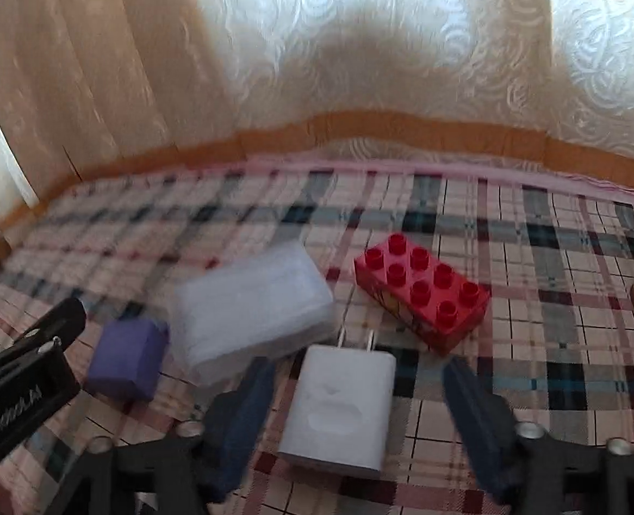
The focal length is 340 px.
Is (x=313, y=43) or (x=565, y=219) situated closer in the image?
(x=565, y=219)

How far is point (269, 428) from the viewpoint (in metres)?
0.13

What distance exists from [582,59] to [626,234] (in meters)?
0.14

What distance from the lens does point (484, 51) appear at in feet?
0.60

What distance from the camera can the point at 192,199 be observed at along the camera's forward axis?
0.28 m

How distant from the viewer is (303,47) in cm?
24.2

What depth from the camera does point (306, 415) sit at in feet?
0.36

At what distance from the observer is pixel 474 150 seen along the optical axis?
24.7 centimetres

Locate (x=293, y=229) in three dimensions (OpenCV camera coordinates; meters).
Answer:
(-0.016, -0.019, 0.224)

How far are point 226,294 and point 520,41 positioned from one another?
249 millimetres

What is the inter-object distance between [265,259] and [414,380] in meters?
0.10

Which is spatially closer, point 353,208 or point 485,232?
point 485,232

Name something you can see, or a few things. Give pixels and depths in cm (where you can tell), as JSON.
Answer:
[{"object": "clear plastic case", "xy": [250, 306]}, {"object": "white plug charger", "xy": [340, 410], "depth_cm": 10.9}, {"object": "red studded brick", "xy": [422, 296], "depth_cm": 13.9}, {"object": "purple block", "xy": [128, 359], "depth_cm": 14.0}]

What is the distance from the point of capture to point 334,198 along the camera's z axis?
0.794 feet

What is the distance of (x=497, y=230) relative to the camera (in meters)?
0.19

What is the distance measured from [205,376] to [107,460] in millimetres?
80

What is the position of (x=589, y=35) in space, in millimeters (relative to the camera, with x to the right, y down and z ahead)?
(185, -166, 136)

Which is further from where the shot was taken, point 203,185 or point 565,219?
point 203,185
